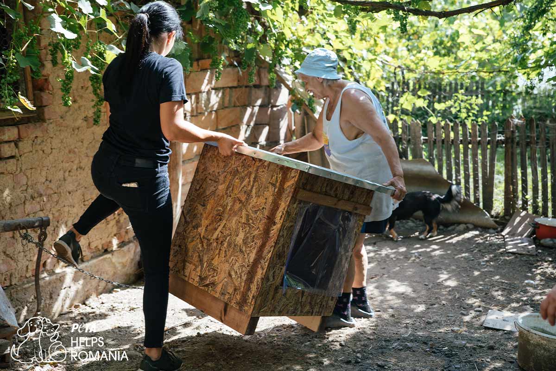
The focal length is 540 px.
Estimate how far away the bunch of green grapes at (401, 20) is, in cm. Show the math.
Edges: (392, 10), (405, 33)
Physical size ≈ 18.9 cm
Apparent size = √((405 - 392)² + (33 - 10)²) = 26 px
Distance = focal length × physical size / apparent size = 540 × 18.9 / 26 = 392.5 cm
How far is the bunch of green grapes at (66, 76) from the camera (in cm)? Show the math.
Edges: (68, 54), (64, 106)
Physical size ≈ 28.8 cm
Apparent size = √((68 - 64)² + (106 - 54)²) = 52 px
Distance = focal length × physical size / apparent size = 540 × 28.8 / 52 = 299.1 cm
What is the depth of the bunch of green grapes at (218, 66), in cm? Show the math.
Edges: (219, 55), (216, 80)
Physical size ≈ 20.5 cm
Apparent size = √((219 - 216)² + (80 - 55)²) = 25 px
Distance = focal length × physical size / apparent size = 540 × 20.5 / 25 = 442.8 cm
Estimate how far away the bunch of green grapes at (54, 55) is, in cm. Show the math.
Edges: (54, 41), (54, 66)
Physical size ≈ 14.0 cm
Apparent size = 66 - 41 = 25 px
Distance = focal length × physical size / apparent size = 540 × 14.0 / 25 = 302.4 cm
